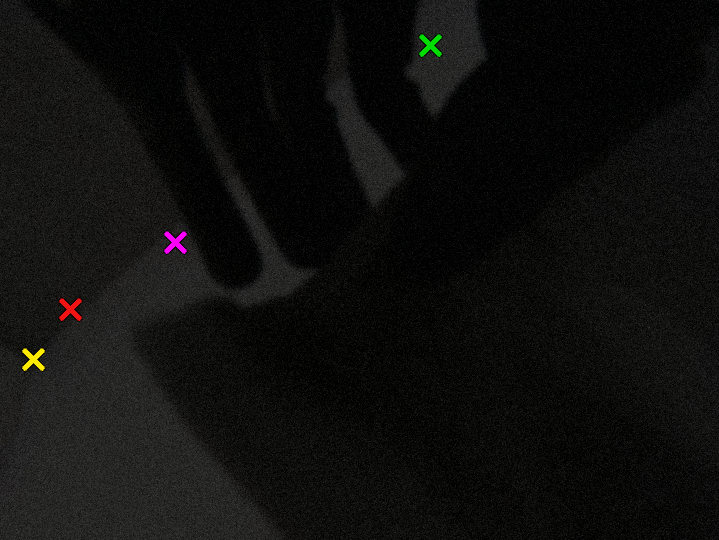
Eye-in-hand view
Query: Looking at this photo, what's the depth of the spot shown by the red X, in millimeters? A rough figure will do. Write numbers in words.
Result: six hundred twenty-seven millimetres
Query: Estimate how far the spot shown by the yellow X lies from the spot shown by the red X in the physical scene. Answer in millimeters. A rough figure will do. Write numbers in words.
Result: eighty-eight millimetres
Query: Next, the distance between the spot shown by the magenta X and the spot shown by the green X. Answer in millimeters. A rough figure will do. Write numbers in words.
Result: four hundred twenty-six millimetres
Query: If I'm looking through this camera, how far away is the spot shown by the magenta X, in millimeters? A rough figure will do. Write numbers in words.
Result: five hundred ninety-nine millimetres
